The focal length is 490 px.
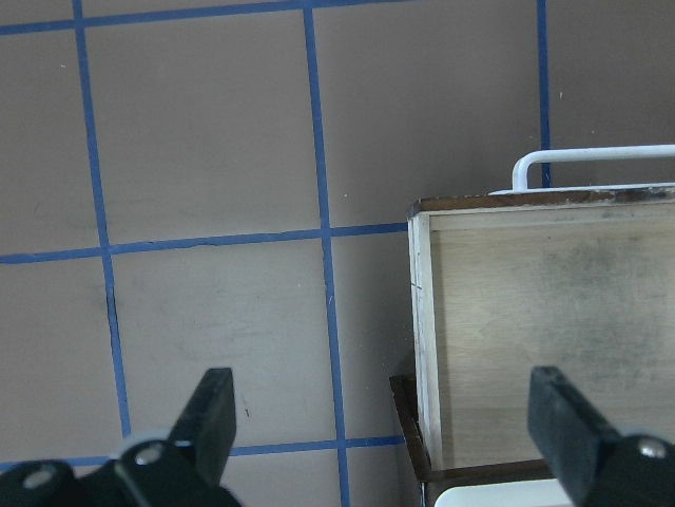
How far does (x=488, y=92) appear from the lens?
516 mm

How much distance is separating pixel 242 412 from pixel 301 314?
129 mm

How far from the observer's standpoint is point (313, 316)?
0.537m

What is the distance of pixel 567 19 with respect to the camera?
510 millimetres

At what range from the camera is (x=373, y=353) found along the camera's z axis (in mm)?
540

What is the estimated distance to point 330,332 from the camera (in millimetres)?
538

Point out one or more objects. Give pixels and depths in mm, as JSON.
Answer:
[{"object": "drawer", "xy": [547, 339], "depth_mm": 412}]

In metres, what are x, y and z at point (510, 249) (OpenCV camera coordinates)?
(0.139, -0.002, 0.415)

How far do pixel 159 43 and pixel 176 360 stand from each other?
33.7cm

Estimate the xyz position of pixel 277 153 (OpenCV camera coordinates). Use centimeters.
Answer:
(-7.2, -10.4, 52.2)

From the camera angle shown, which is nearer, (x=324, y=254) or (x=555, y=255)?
(x=555, y=255)

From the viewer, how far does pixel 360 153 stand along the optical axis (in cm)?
52.2

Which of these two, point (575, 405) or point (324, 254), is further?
point (324, 254)

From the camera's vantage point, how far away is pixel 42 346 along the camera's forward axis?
540 mm

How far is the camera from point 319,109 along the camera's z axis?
1.701 ft

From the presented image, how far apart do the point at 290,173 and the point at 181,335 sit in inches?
8.35

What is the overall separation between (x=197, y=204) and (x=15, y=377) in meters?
0.282

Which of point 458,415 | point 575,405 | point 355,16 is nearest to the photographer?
point 575,405
